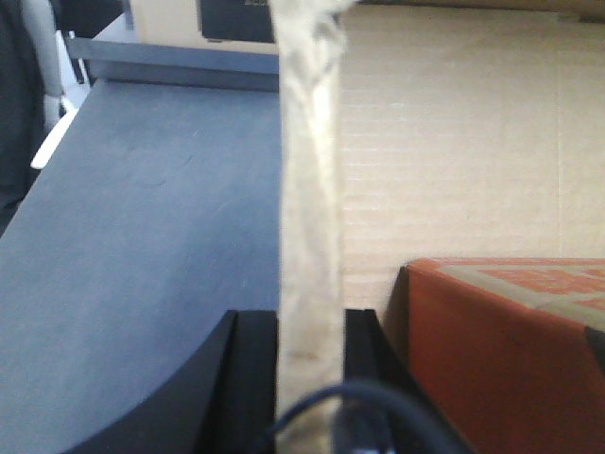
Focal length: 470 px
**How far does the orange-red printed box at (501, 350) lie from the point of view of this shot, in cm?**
15.0 centimetres

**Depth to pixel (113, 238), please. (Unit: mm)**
618 millimetres

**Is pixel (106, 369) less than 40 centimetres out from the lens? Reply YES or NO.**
NO

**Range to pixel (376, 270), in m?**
0.248 metres

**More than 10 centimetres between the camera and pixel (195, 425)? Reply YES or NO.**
NO

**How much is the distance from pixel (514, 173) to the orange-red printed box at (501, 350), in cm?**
14.3 centimetres

